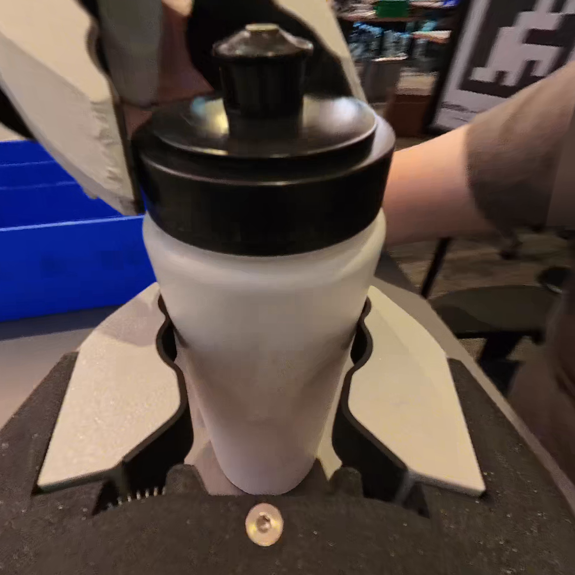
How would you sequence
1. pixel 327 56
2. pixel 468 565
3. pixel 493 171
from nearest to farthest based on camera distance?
pixel 468 565 → pixel 327 56 → pixel 493 171

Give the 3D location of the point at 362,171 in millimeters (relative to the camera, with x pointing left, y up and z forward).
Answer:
(-15, 23, 65)

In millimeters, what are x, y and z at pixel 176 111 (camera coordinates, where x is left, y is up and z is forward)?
(27, 42, 76)

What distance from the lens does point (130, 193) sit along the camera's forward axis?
67mm

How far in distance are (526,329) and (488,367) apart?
0.072 meters

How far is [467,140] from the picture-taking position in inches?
11.25

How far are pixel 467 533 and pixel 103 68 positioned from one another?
12.1cm

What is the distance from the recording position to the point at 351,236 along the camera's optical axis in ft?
0.241

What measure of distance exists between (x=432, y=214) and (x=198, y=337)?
0.295m

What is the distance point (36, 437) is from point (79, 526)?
2.5 cm

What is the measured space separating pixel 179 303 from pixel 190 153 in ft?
0.133

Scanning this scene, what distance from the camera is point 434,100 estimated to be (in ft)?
2.257

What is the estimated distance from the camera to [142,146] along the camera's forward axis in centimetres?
6.8

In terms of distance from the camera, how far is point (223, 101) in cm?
7.6

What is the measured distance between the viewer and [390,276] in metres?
0.371

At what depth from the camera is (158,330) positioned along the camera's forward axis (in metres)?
0.093

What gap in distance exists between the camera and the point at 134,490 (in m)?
0.060

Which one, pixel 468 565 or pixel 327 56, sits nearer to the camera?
pixel 468 565

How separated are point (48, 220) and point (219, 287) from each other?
0.465 metres

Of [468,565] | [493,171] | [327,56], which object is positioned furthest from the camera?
[493,171]

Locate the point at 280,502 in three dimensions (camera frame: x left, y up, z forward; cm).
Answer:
(0.1, -3.6, 5.0)

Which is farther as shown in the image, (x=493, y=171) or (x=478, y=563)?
(x=493, y=171)
